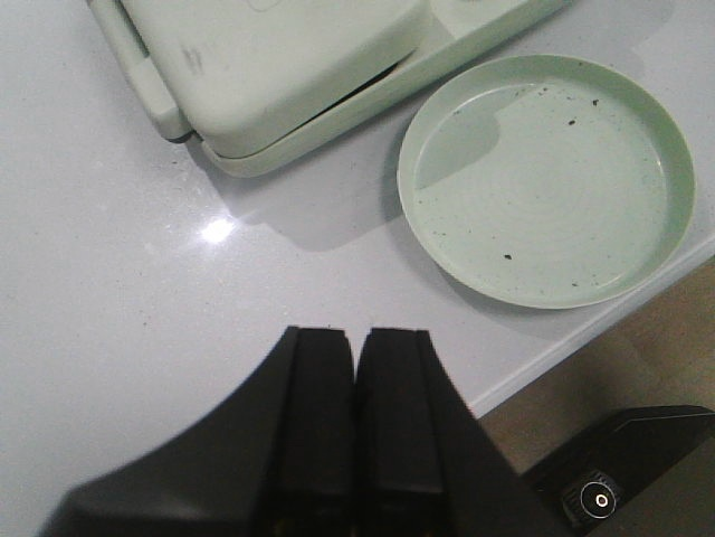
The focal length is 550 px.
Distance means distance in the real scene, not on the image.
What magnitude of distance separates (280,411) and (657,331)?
3.759 feet

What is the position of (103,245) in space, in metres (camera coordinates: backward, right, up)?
(-0.398, -0.184, -0.001)

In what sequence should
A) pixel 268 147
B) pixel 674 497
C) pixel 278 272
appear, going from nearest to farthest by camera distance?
pixel 268 147
pixel 278 272
pixel 674 497

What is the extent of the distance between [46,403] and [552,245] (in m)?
0.344

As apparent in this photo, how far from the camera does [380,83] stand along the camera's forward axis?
1.146ft

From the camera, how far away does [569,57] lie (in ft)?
1.259

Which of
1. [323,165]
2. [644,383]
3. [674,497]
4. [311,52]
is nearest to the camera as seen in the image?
[311,52]

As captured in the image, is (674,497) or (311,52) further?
(674,497)

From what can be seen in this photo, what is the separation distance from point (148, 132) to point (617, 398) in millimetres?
950

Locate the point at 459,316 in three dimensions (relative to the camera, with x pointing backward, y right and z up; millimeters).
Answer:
(-351, 65, -46)

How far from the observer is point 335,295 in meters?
0.366

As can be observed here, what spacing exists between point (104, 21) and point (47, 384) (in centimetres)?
24.7

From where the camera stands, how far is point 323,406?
0.290 ft

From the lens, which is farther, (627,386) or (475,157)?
(627,386)

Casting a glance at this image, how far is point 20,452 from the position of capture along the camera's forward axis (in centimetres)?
35.0

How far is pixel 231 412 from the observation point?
0.268 feet

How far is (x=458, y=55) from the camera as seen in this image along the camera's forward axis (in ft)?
1.222

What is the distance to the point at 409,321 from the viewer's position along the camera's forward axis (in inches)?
13.93

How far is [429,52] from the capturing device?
1.162 ft

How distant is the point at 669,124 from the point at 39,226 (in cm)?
44.7

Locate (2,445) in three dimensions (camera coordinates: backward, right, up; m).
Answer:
(-0.353, -0.228, -0.129)

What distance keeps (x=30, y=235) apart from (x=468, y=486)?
1.395ft
